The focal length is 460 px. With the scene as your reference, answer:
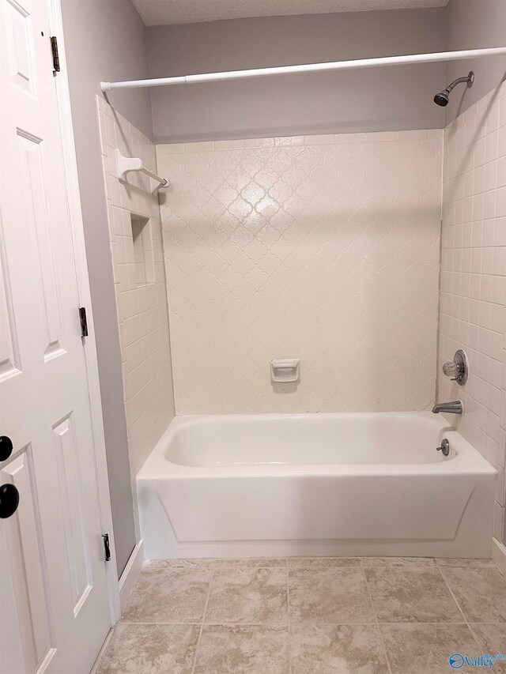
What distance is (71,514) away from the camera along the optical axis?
4.89 ft

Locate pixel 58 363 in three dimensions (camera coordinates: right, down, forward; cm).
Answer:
(-60, 8, 141)

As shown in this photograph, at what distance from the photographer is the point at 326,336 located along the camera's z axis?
111 inches

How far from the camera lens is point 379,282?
2.75m

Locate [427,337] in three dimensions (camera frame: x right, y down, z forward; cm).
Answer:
(106, 0, 278)

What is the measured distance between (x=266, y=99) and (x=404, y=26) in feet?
2.74

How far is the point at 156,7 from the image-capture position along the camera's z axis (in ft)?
7.80

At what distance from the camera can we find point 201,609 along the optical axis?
1.88 meters

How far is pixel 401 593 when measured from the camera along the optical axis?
1.92m

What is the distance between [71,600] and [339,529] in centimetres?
121

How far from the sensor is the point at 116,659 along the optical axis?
5.44 feet

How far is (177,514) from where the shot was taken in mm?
2188

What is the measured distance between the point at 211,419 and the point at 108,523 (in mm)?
1163

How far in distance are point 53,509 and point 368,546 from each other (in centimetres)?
148

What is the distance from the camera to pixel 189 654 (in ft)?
5.46

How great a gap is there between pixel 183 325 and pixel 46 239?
5.02ft

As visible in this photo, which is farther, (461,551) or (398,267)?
(398,267)

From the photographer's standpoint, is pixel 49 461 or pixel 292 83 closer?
pixel 49 461

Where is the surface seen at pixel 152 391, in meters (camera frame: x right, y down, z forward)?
(-0.54, 0.29, 2.46)

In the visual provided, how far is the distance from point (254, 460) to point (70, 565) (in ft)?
4.93

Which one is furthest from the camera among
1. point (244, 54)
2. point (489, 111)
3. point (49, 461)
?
point (244, 54)

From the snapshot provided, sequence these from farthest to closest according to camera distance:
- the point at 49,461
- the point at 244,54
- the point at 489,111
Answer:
the point at 244,54, the point at 489,111, the point at 49,461

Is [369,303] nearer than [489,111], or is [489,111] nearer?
[489,111]
